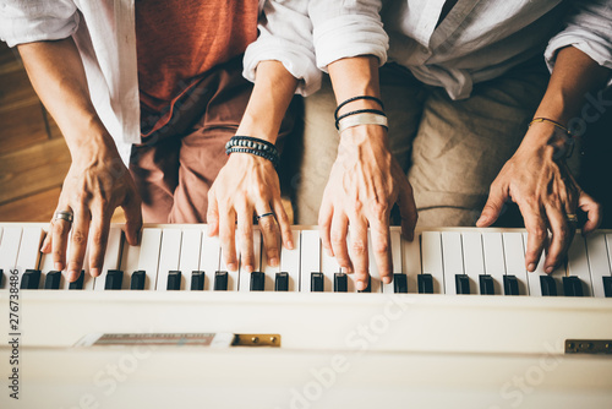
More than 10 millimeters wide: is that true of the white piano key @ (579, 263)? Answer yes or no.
yes
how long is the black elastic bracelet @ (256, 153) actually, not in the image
61 millimeters
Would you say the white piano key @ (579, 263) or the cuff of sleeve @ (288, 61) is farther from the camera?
the cuff of sleeve
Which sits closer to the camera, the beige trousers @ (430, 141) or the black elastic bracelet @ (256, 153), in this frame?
the black elastic bracelet
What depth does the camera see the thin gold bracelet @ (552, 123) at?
502 millimeters
